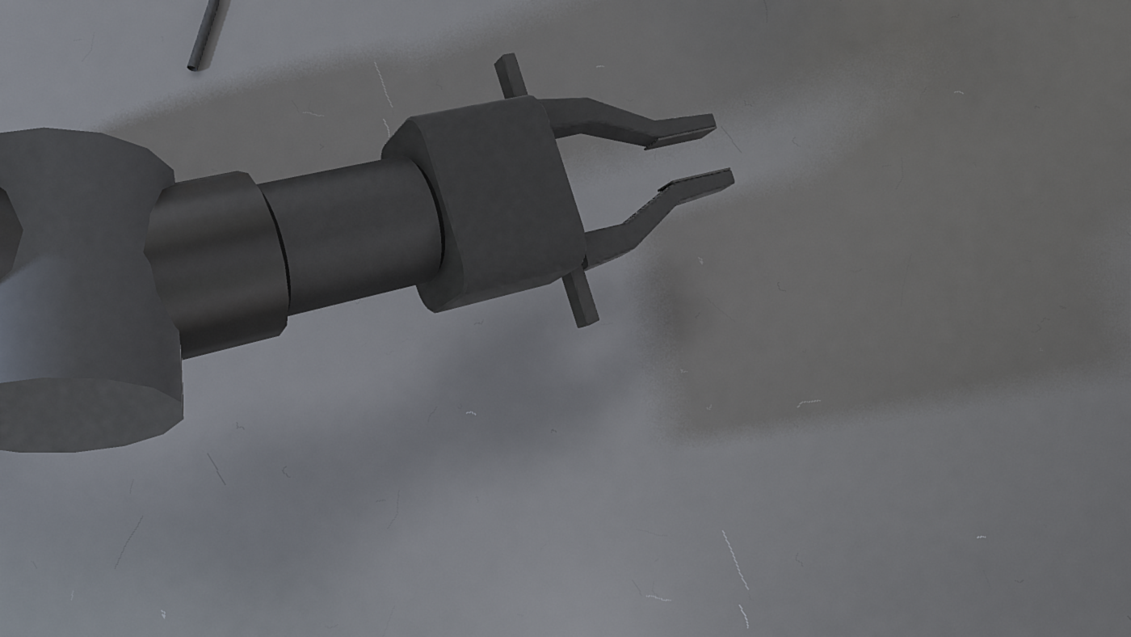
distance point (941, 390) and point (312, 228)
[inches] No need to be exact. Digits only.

12

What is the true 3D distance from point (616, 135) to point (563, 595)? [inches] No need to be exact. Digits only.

8

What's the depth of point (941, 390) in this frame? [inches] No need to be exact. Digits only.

25

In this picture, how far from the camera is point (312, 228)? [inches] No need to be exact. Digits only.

19

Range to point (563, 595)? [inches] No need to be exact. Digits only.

24

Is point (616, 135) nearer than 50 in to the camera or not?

Yep

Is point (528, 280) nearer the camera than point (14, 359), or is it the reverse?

point (14, 359)

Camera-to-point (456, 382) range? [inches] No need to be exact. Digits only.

25

